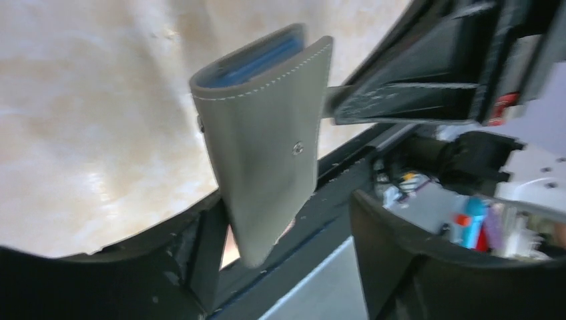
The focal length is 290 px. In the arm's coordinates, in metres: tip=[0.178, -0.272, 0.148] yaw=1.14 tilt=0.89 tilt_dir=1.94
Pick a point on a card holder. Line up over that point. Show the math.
Card holder: pixel (258, 90)
Where the gripper would land: (185, 149)
Gap right in the picture ≈ -0.031 m (measured parallel to the ground, though from here the point appears right of the landing spot)
Gap up in the picture ≈ 0.056 m
Picture right, in the arm's axes = (cos(yaw), sin(yaw)) = (cos(1.14), sin(1.14)) = (0.418, 0.909)
Picture up, in the arm's axes = (-sin(yaw), cos(yaw)) = (-0.909, 0.418)
Move = gap right × picture right + gap up × picture up = -0.031 × (0.418, 0.909) + 0.056 × (-0.909, 0.418) = (-0.064, -0.005) m
Target = tip + move = (0.178, -0.272) + (-0.064, -0.005) = (0.114, -0.277) m
Length of the move = √((-0.064)² + (-0.005)²) = 0.064 m
Already lined up (within 0.02 m)? 0.064 ≥ 0.02, so no
